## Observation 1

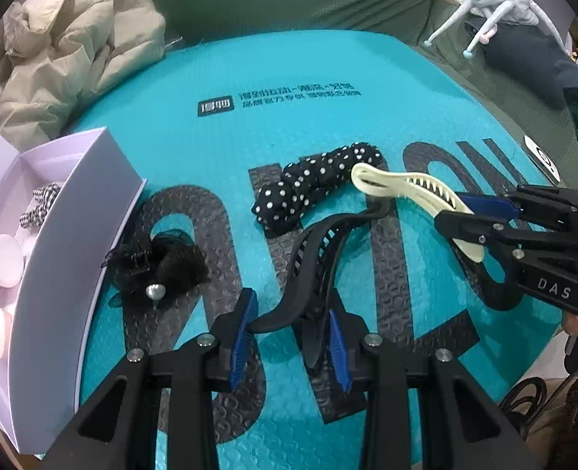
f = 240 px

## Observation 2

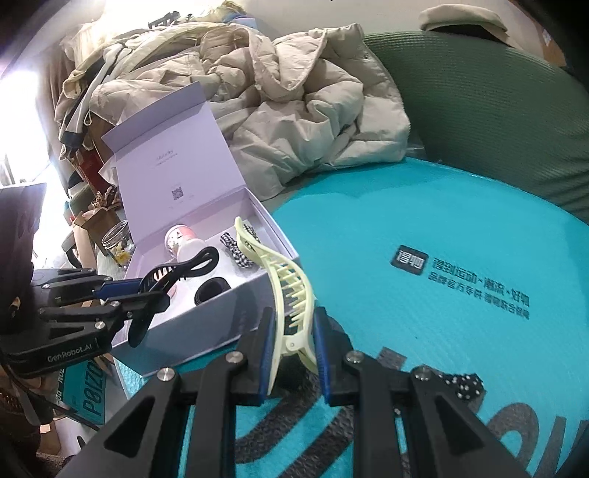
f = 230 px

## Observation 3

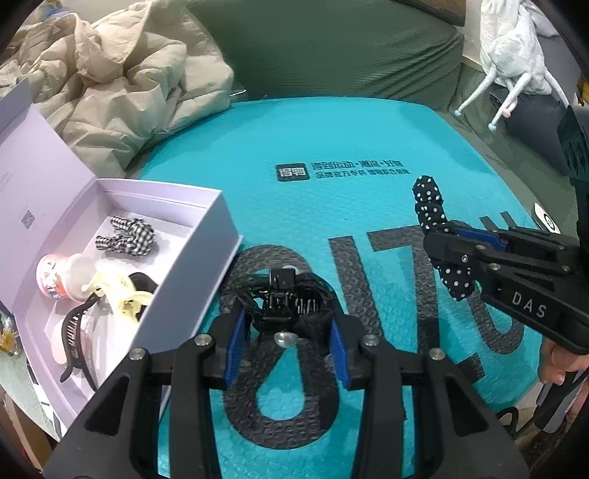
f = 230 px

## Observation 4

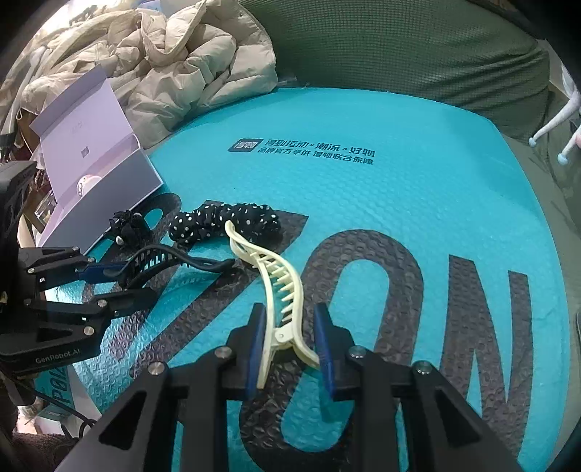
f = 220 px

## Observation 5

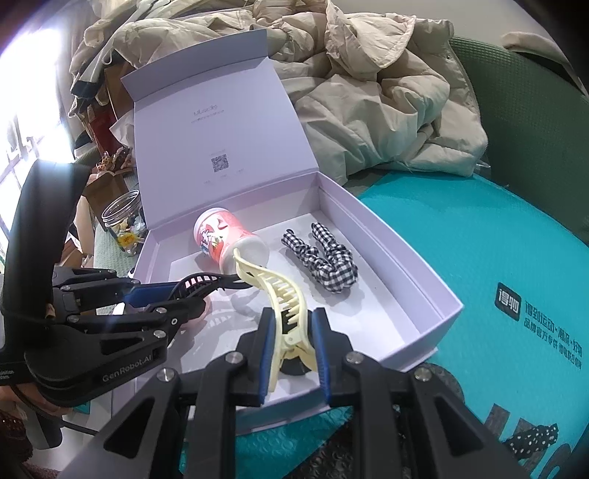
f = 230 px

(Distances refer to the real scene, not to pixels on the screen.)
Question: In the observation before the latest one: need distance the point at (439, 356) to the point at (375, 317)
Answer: 49 millimeters.

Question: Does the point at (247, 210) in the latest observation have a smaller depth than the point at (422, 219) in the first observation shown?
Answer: No.

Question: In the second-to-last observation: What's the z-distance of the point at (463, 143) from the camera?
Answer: 211 millimeters.

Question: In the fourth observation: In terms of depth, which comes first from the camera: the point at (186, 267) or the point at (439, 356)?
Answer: The point at (439, 356).

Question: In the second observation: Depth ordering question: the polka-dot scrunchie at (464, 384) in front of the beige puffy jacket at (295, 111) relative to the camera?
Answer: Yes.

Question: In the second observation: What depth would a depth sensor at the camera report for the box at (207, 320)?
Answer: 182 millimeters.

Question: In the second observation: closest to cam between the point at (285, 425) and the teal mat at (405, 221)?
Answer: The point at (285, 425).

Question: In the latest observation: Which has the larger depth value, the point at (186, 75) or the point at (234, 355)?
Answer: The point at (186, 75).

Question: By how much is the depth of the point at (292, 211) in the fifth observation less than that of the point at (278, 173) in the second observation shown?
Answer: 133 millimeters.

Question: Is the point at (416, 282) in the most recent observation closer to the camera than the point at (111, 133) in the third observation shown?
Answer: Yes.

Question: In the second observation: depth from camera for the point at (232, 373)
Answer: 71 millimeters.

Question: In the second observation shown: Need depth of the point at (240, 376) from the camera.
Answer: 72 millimeters.

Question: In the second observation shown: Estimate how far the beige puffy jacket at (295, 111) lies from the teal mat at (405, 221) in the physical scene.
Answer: 287 millimeters.

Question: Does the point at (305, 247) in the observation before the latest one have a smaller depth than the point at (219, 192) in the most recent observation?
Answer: Yes.

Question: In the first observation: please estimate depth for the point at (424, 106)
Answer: 235 millimeters.

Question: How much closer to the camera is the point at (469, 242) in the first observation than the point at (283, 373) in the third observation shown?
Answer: 23 millimeters.

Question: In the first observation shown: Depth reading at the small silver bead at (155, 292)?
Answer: 115 millimeters.

